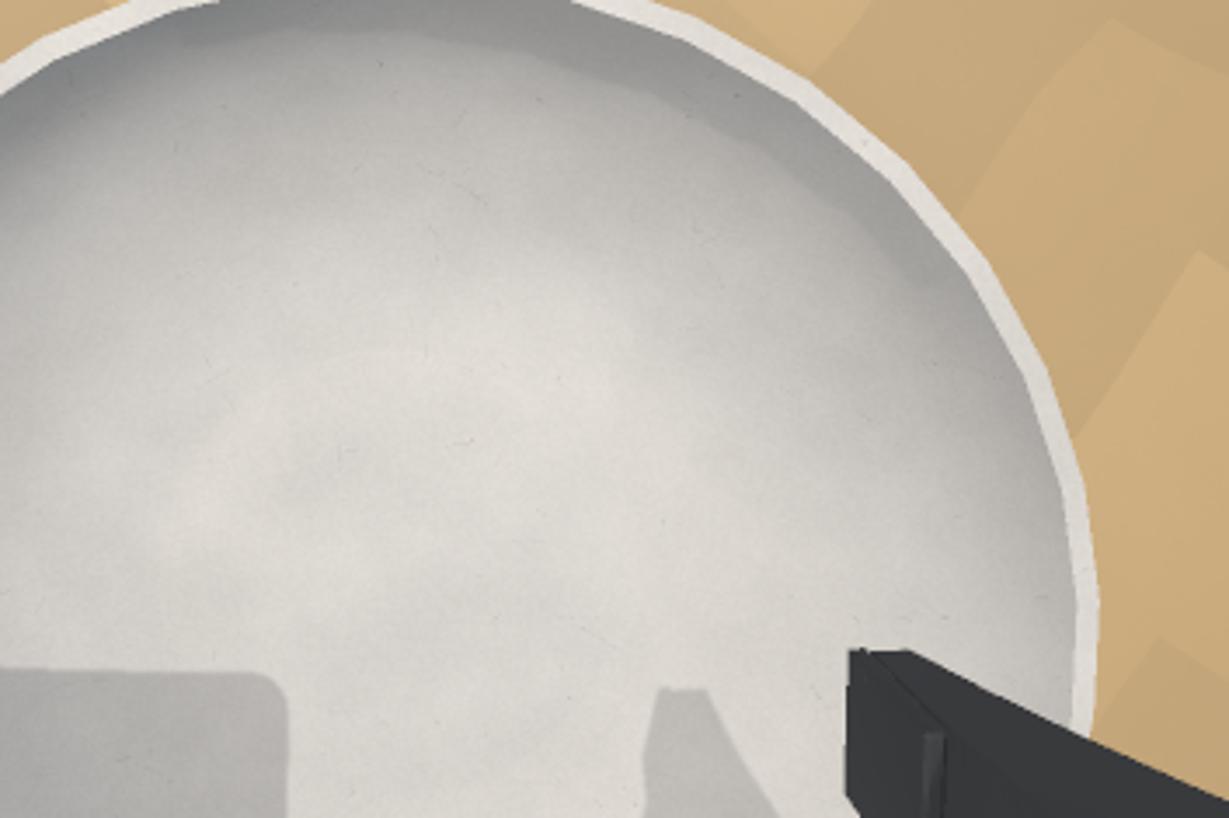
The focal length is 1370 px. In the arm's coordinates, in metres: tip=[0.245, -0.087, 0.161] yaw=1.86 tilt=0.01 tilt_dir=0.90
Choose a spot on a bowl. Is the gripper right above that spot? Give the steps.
Bowl: pixel (384, 509)
Spot straight below the gripper: (396, 548)
Error right in the image ≈ -0.002 m
Error up in the image ≈ 0.007 m
Image right, in the arm's axes = (cos(yaw), sin(yaw)) = (cos(1.86), sin(1.86)) = (-0.285, 0.958)
Image up, in the arm's axes = (-sin(yaw), cos(yaw)) = (-0.958, -0.285)
Move = error right × image right + error up × image up = -0.002 × (-0.285, 0.958) + 0.007 × (-0.958, -0.285) = (-0.006, -0.004) m
New position = tip + move = (0.245, -0.087) + (-0.006, -0.004) = (0.239, -0.091) m
Distance to move = √((-0.006)² + (-0.004)²) = 0.007 m
Lined up (within 0.02 m)? 0.007 < 0.02, so yes
